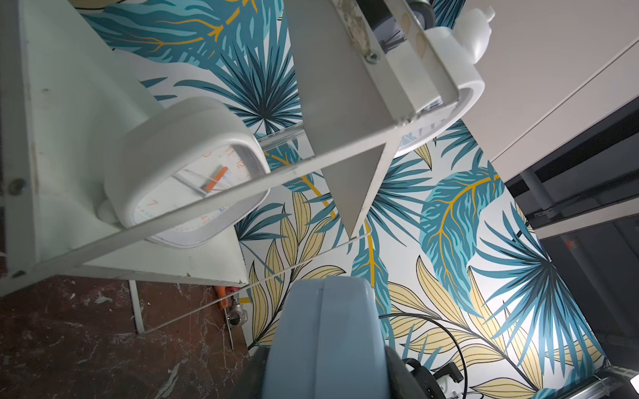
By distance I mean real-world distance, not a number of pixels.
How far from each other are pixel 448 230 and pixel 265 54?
0.717 m

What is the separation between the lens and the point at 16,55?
0.140 metres

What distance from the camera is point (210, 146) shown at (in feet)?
0.482

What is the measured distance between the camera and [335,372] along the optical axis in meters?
0.075

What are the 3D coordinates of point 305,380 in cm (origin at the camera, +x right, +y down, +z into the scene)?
(-0.4, 4.9, 7.4)

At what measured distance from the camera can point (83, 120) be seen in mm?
166

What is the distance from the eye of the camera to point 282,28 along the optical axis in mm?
624

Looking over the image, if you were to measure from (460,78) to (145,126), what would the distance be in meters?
0.189

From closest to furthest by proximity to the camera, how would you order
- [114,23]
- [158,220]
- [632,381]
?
[158,220], [114,23], [632,381]

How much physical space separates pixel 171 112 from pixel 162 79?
0.568m

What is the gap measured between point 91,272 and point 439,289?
0.832 meters

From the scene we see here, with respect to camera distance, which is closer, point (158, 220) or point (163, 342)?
point (158, 220)

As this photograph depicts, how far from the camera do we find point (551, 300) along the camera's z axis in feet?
2.477

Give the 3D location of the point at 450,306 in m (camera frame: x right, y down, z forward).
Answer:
(0.394, 0.301, 0.761)

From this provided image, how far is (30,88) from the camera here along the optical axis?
0.449 ft

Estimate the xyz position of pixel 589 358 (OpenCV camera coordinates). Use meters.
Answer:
(0.773, 0.427, 0.713)

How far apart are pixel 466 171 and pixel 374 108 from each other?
2.892 feet

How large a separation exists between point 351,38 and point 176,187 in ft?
0.428

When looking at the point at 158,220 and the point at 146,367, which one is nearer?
the point at 158,220

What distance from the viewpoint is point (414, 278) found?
790mm

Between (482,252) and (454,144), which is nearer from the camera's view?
(482,252)

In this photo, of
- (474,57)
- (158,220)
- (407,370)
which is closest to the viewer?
(407,370)

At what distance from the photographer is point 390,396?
73 mm
